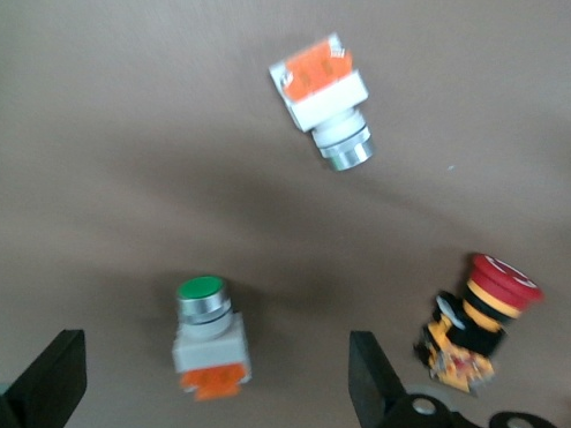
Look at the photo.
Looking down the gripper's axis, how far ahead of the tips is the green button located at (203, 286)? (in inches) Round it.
About 3 in.
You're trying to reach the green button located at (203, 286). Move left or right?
Easy: left.
